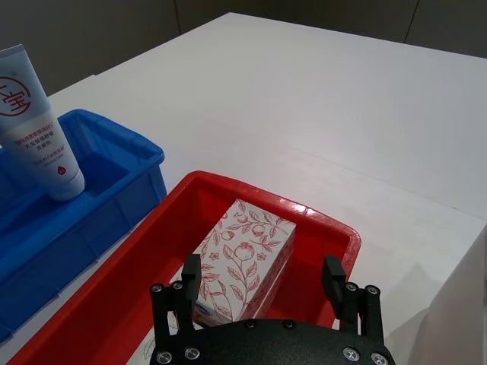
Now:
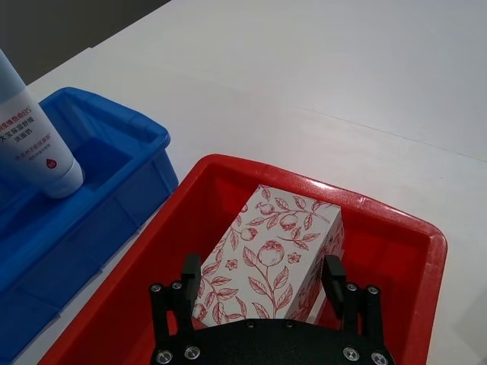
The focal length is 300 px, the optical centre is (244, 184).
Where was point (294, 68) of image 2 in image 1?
[269, 107]
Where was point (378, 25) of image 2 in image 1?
[341, 78]
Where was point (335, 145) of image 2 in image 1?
[297, 172]
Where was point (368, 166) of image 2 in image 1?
[322, 190]
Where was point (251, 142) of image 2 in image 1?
[229, 165]
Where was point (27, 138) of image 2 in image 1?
[46, 147]
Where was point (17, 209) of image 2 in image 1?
[22, 208]
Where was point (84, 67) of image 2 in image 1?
[88, 91]
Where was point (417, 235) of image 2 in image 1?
[341, 235]
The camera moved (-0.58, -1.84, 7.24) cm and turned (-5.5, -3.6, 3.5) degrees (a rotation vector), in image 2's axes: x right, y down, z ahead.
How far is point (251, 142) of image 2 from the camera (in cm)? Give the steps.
In image 1: (229, 165)
Lens distortion: small
With the camera's turn undone = (229, 165) rotated by (5.5, 3.6, -3.5) degrees = (246, 136)
Parallax in y = 136 − 142 = -6 px, too small to triangulate
Depth ≈ 36.9 cm
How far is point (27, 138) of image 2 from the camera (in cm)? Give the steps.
In image 1: (46, 147)
Lens distortion: small
With the camera's turn undone = (46, 147) rotated by (5.5, 3.6, -3.5) degrees = (67, 131)
Parallax in x = 67 − 27 = 40 px
Pixels from centre = 67 − 244 = -177 px
Depth = (focal length × move right − pixels from centre × move ahead) ÷ parallax = (300 × (-0.58) − (-177) × 7.24) ÷ 40 = (-174 − (-1281.48)) ÷ 40 = 1107.48 ÷ 40 = 27.7 cm
